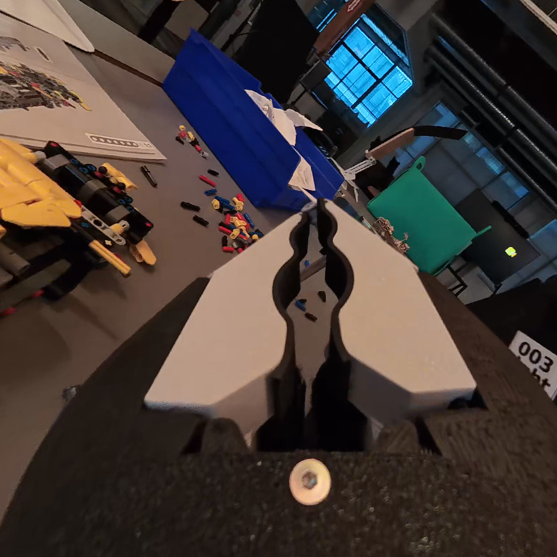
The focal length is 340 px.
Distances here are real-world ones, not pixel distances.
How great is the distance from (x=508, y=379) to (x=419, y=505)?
0.033 metres

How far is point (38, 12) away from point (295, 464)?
0.561 metres

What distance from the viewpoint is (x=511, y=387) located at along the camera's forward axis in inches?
2.54

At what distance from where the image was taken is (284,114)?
2.129ft

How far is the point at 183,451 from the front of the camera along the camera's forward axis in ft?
0.205

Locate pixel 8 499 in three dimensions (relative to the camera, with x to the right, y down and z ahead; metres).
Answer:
(-0.096, 0.078, 0.148)

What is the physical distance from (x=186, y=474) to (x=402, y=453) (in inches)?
1.32

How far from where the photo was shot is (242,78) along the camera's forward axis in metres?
0.640

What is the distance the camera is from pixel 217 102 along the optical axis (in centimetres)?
50.0

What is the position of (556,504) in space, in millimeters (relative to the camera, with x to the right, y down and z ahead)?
(41, 33, 50)

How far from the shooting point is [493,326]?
226 mm

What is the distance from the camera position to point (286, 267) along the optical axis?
0.099 metres

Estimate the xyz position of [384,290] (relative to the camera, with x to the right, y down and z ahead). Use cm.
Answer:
(2.8, 0.3, 8.8)

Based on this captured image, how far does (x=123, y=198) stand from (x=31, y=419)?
154 millimetres

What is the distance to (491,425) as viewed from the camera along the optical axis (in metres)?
0.060

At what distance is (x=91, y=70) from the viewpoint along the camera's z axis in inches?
16.30

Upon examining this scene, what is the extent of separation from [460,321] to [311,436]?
19.2 centimetres
